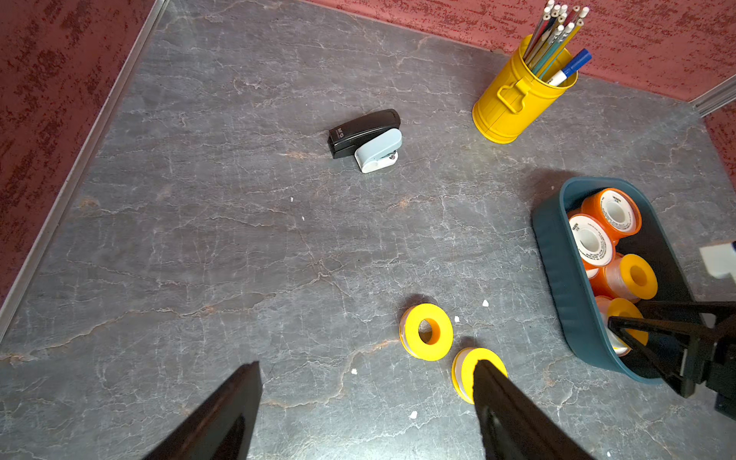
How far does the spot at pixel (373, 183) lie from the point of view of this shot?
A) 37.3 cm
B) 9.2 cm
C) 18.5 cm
A) 37.3 cm
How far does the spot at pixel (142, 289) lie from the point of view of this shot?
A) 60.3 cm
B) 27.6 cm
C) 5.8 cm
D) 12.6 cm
B) 27.6 cm
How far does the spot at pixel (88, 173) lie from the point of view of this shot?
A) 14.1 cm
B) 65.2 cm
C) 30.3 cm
C) 30.3 cm
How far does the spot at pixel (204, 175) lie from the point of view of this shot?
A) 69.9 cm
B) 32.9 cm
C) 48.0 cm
B) 32.9 cm
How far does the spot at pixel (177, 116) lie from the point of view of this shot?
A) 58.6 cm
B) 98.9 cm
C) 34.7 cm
C) 34.7 cm
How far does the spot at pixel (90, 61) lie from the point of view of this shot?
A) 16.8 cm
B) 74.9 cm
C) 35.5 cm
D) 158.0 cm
C) 35.5 cm
